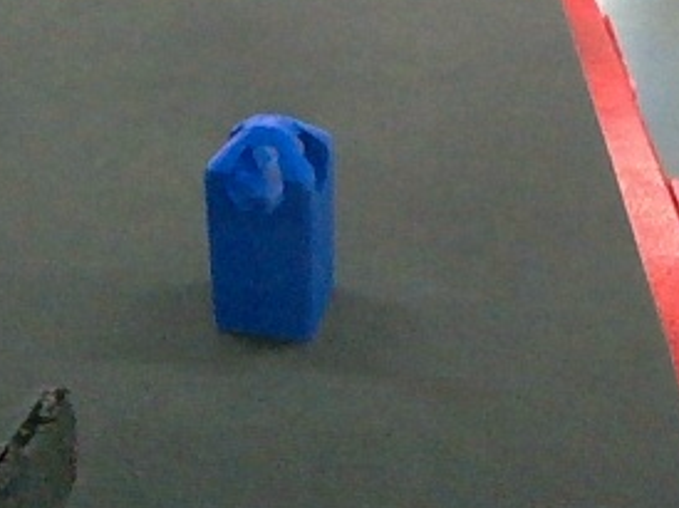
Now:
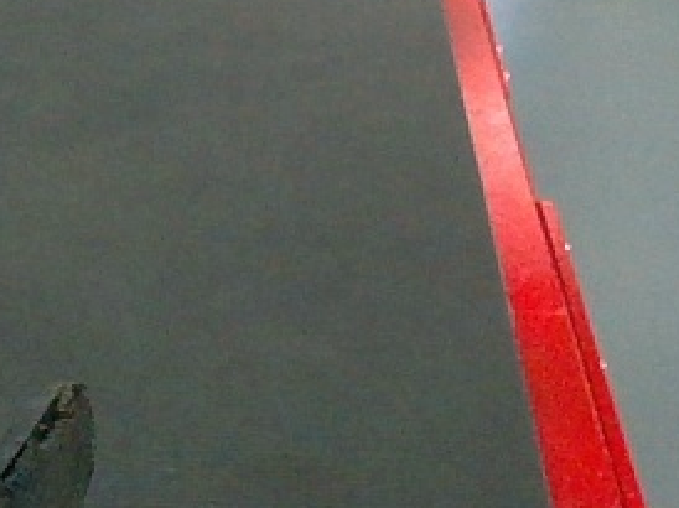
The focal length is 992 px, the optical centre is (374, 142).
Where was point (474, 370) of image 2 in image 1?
[612, 313]
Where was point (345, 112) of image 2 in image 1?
[479, 110]
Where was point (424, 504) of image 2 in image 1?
[570, 417]
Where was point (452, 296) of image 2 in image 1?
[588, 254]
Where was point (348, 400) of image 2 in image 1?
[493, 334]
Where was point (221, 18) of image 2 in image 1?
[360, 37]
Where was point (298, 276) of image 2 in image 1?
[442, 237]
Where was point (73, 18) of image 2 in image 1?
[226, 39]
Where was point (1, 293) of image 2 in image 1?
[177, 247]
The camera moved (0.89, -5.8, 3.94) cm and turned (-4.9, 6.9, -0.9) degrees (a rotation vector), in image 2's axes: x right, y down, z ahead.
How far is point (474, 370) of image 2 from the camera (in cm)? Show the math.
Match in image 1: (612, 313)
Lens distortion: small
With the camera's turn undone = (612, 313) rotated by (4.9, -6.9, 0.9) degrees = (485, 227)
Shift in y = 227 - 370 = -143 px
Pixels from centre = 227 - 142 = 85 px
Depth = (focal length * move down - pixels from centre * move ahead) / shift = (992 * (-5.8) - 85 * 3.94) / (-143) = (-5753.6 - 334.9) / (-143) = -6088.5 / (-143) = 42.6 cm
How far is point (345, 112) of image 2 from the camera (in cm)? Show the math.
Match in image 1: (479, 110)
Lens distortion: small
With the camera's turn undone = (479, 110) rotated by (4.9, -6.9, 0.9) degrees = (361, 26)
Shift in y = 26 - 112 = -86 px
Pixels from centre = 26 - 142 = -116 px
Depth = (focal length * move down - pixels from centre * move ahead) / shift = (992 * (-5.8) - (-116) * 3.94) / (-86) = (-5753.6 - (-457.04)) / (-86) = -5296.56 / (-86) = 61.6 cm
